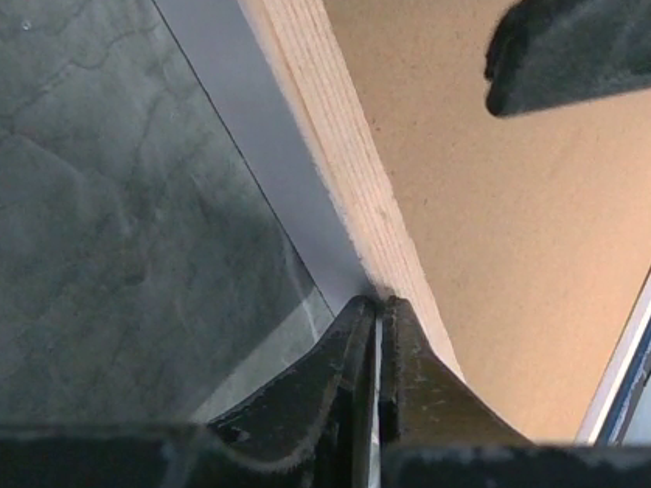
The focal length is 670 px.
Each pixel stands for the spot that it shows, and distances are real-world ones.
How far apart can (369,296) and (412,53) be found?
0.053m

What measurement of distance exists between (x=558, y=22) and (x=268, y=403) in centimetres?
5.8

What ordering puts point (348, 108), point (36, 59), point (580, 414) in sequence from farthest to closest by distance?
point (580, 414) → point (348, 108) → point (36, 59)

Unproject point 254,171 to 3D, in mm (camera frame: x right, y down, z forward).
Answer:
(-13, -14, 130)

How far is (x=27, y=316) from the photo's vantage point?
0.347ft

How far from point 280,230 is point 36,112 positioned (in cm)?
5.7

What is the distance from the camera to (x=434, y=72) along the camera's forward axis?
15.2 centimetres

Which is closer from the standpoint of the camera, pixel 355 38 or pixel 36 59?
pixel 36 59

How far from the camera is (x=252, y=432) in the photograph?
0.251ft

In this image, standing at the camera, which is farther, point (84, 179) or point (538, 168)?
point (538, 168)

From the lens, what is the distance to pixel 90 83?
0.337 ft

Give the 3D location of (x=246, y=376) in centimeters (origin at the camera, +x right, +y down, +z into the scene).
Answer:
(-1.6, 2.8, 14.8)

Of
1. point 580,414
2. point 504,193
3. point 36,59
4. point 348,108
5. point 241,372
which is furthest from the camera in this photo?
point 580,414

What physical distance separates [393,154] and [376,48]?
0.024 meters

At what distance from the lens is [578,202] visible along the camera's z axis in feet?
0.827

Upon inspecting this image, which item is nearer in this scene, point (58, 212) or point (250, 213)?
point (58, 212)

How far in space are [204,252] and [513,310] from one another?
132 millimetres

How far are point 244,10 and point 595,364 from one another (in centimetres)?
30.2

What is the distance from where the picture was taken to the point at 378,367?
11.2 centimetres

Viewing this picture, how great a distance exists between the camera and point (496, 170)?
19.0 cm

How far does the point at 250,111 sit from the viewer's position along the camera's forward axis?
4.48 inches

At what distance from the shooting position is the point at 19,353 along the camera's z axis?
0.107m

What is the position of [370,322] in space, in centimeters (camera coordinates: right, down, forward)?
(0.9, 1.4, 12.4)
